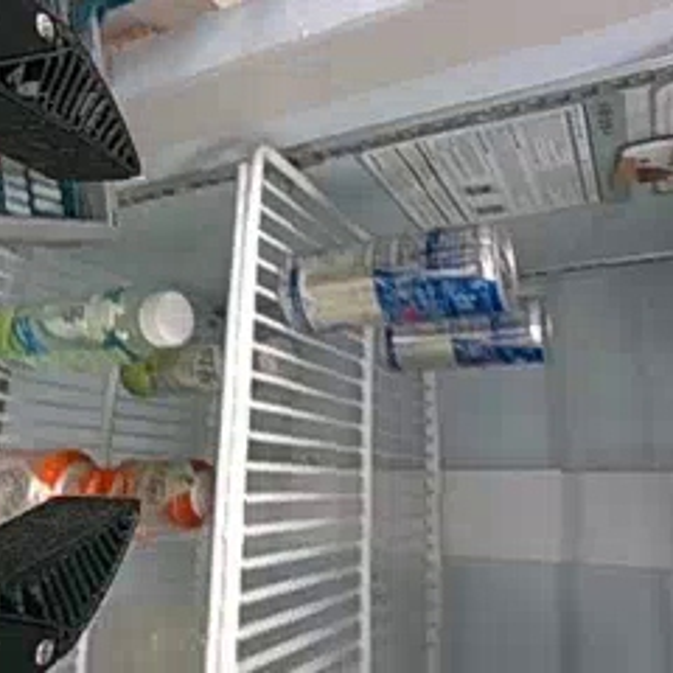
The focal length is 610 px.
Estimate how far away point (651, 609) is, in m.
0.52
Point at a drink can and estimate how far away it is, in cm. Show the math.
Position in the image: (427, 276)
Edges: (393, 237), (402, 323)
Size in the image = √((402 − 393)² + (323 − 237)²) = 86 px
Actual size ≈ 4.9 cm
Distance = focal length × actual size ÷ size in the image = 610 × 4.9 ÷ 86 = 34.8 cm
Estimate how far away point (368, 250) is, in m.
0.35
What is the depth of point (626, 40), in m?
0.30
